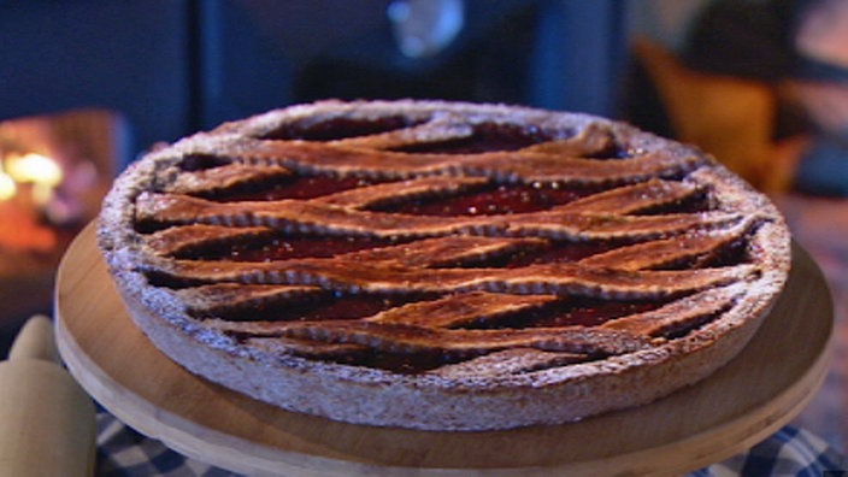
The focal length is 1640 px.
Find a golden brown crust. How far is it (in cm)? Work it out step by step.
Position in the image: (446, 265)
Opposite edges: (104, 251), (783, 275)
Span in the image = sqrt((783 - 104)^2 + (275 - 251)^2) = 679 px
True span ≈ 27.7 cm
Distance from the camera = focal length * true span / span in the image = 1640 * 27.7 / 679 = 66.9 cm
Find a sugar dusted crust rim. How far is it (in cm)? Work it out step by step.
Position in the image: (440, 390)
Opposite edges: (122, 294), (763, 318)
Span in the image = sqrt((763 - 122)^2 + (318 - 294)^2) = 641 px
True span ≈ 23.5 cm
Distance from the camera = focal length * true span / span in the image = 1640 * 23.5 / 641 = 60.1 cm
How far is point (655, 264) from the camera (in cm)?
67.9
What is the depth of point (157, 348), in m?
0.633
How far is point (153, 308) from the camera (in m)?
0.623
